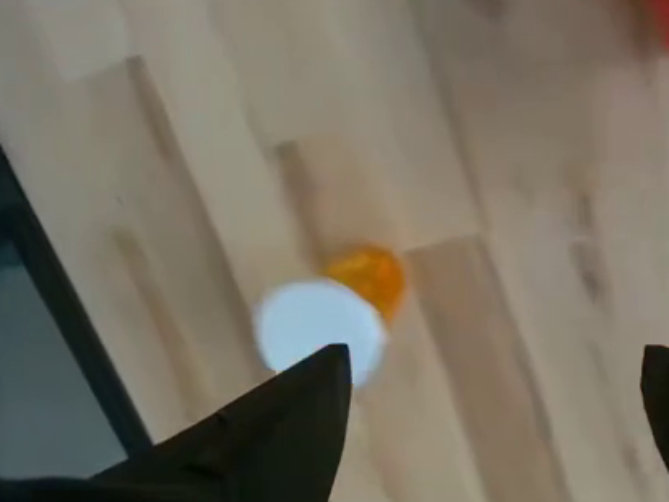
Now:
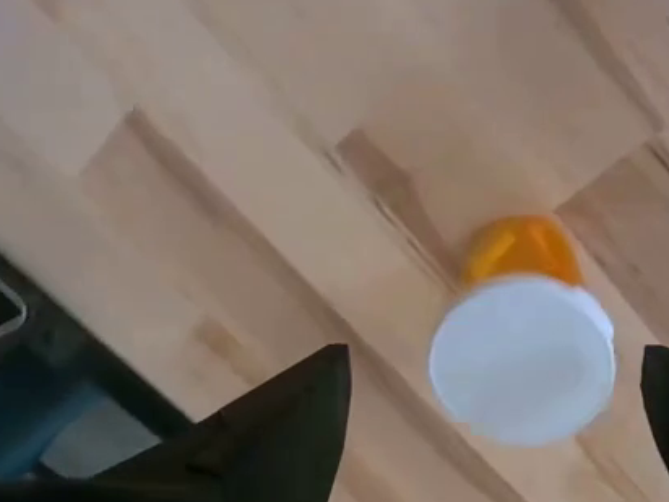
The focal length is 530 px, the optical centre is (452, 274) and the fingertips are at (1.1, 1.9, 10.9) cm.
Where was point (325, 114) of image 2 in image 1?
[275, 122]
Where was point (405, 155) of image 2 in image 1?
[319, 172]
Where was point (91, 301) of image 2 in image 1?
[37, 174]
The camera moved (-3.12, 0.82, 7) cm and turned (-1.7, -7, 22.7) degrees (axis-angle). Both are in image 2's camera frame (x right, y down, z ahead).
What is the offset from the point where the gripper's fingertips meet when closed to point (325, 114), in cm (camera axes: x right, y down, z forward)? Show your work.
Same point in image 1: (275, 122)
Lens distortion: small
With the camera's turn undone = (275, 122) rotated by (1.7, 7, -22.7) degrees = (296, 177)
Shift in y = 177 − 114 = 63 px
Pixels from centre = 177 − 274 = -97 px
Depth = (focal length × move down − pixels from centre × move ahead) / shift = (530 × 0.82 − (-97) × 7) / 63 = (434.6 − (-679)) / 63 = 1113.6 / 63 = 17.7 cm
Right of the camera = (x − centre x) × depth / focal length = (325 − 452) × 17.7 / 530 = -4.2 cm
Down from the camera = (y − centre y) × depth / focal length = (114 − 274) × 17.7 / 530 = -5.3 cm
Offset = (right, down, depth) − fingertips = (-4.2, -5.3, 17.7) − (1.1, 1.9, 10.9) = (-5.3, -7.2, 6.8) cm
Between the fingers? no
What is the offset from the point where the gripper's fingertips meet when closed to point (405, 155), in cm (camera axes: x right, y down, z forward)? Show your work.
Same point in image 1: (319, 172)
Lens distortion: small
With the camera's turn undone = (319, 172) rotated by (1.7, 7, -22.7) degrees = (353, 205)
Shift in x = 353 − 405 = -52 px
Pixels from centre = 353 − 452 = -99 px
Depth = (focal length × move right − pixels from centre × move ahead) / shift = (530 × (-3.12) − (-99) × 7) / (-52) = (-1653.6 − (-693)) / (-52) = -960.6 / (-52) = 18.5 cm
Right of the camera = (x − centre x) × depth / focal length = (405 − 452) × 18.5 / 530 = -1.6 cm
Down from the camera = (y − centre y) × depth / focal length = (155 − 274) × 18.5 / 530 = -4.2 cm
Offset = (right, down, depth) − fingertips = (-1.6, -4.2, 18.5) − (1.1, 1.9, 10.9) = (-2.7, -6.1, 7.6) cm
Between the fingers? no
